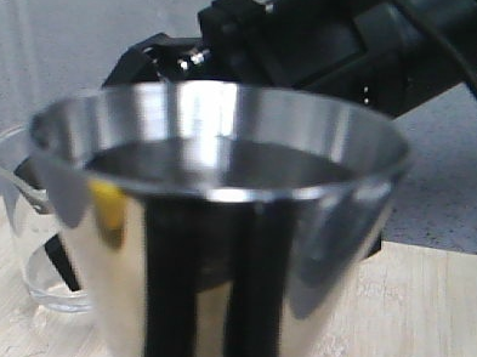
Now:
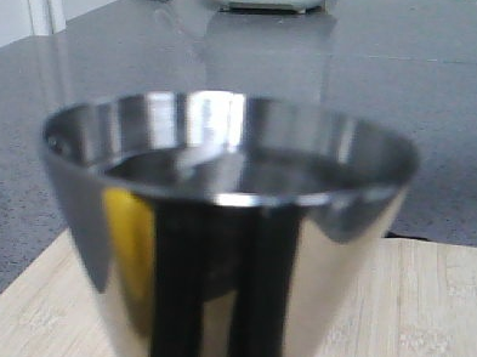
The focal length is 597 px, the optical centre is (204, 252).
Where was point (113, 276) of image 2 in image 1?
moved
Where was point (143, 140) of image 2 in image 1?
moved
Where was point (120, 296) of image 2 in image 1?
moved
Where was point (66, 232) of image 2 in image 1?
out of view
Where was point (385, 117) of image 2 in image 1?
hidden
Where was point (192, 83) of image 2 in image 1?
hidden
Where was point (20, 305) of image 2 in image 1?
out of view
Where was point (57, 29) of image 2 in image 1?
out of view
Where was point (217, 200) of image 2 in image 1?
moved
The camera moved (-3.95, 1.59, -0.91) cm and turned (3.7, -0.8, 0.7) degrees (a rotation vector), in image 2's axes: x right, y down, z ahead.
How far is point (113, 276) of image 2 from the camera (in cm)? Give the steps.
Match in image 1: it moved, so can't triangulate
Depth ~ 6.0 cm
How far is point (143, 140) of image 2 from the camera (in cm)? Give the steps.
Match in image 1: it moved, so can't triangulate
Depth ~ 8.5 cm
